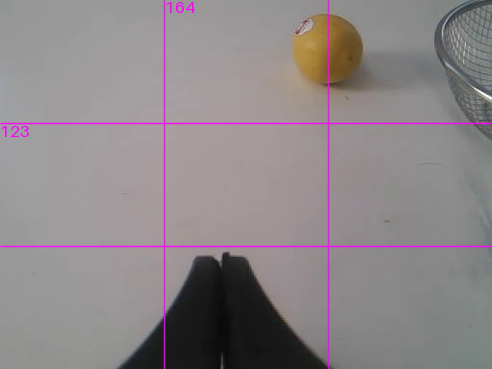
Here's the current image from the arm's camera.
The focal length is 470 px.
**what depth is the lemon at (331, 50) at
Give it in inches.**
15.0 inches

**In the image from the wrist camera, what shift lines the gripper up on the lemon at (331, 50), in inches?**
Right 3.6 inches and up 0.9 inches

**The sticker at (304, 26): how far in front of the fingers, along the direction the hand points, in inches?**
12.3 inches

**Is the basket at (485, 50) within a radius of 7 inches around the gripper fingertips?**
No

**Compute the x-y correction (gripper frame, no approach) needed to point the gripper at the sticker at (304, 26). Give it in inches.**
Right 2.9 inches and up 1.6 inches

